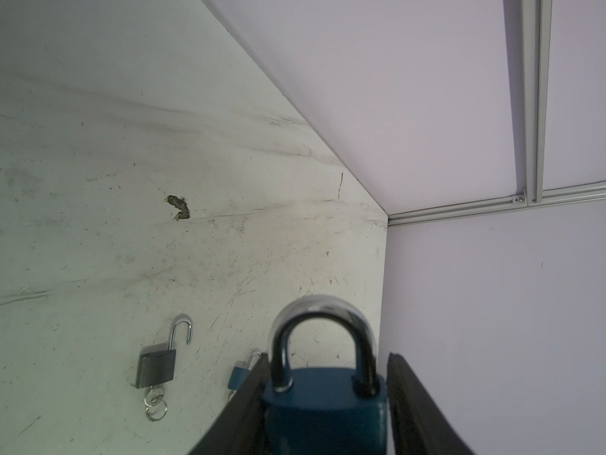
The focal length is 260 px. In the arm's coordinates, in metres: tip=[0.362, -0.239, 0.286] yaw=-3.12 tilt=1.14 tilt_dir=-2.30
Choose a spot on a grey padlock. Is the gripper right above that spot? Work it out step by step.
Grey padlock: at (156, 367)
Where the gripper would land: (92, 328)
Error right in the image ≈ 0.054 m
Error up in the image ≈ -0.039 m
Image right, in the arm's axes = (cos(yaw), sin(yaw)) = (cos(-3.12), sin(-3.12)) = (-1.000, -0.022)
Image up, in the arm's axes = (-sin(yaw), cos(yaw)) = (0.022, -1.000)
Move = error right × image right + error up × image up = 0.054 × (-1.000, -0.022) + (-0.039) × (0.022, -1.000) = (-0.055, 0.038) m
New position = tip + move = (0.362, -0.239) + (-0.055, 0.038) = (0.307, -0.201) m
Distance to move = √((-0.055)² + 0.038²) = 0.067 m
Lined up (within 0.02 m)? 0.067 ≥ 0.02, so no
